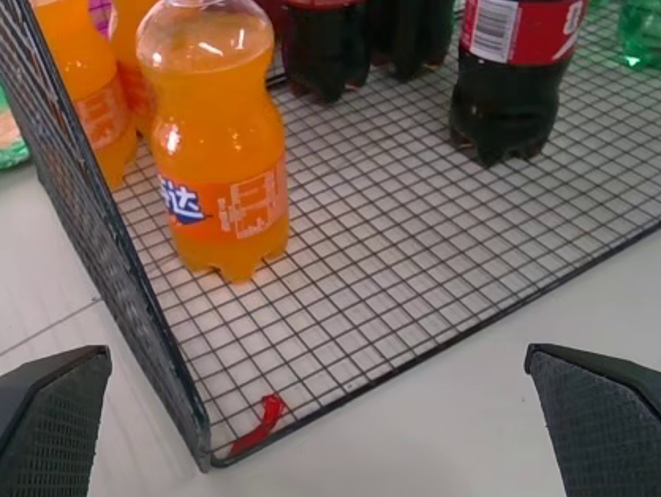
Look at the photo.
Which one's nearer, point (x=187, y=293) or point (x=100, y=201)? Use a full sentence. Checking point (x=187, y=293) against point (x=100, y=201), the one with less depth is point (x=100, y=201).
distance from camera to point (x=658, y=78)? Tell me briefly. Looking through the camera, point (x=658, y=78) is about 461 millimeters away.
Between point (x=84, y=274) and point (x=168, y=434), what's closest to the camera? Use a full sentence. Of point (x=84, y=274) and point (x=168, y=434), nearest the camera position is point (x=168, y=434).
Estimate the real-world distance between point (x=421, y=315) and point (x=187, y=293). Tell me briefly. The distance from point (x=421, y=315) to point (x=187, y=293) is 116 millimeters.
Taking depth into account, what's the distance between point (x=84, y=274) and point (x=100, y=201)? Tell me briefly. Point (x=84, y=274) and point (x=100, y=201) are 156 millimeters apart.
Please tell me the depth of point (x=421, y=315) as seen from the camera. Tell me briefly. The camera depth at point (x=421, y=315) is 296 millimeters.
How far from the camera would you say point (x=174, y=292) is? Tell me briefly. Along the camera's viewing axis, point (x=174, y=292) is 311 millimeters out.
